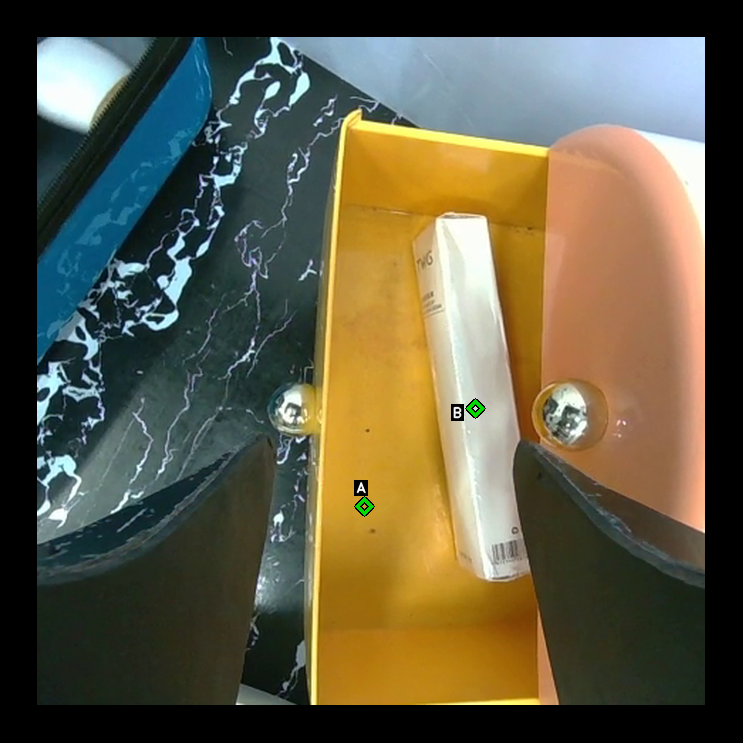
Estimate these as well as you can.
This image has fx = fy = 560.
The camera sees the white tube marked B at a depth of 24.6 centimeters.
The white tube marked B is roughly 3.5 centimeters across.
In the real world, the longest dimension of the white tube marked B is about 16.4 centimeters.
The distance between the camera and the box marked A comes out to 26.6 centimeters.
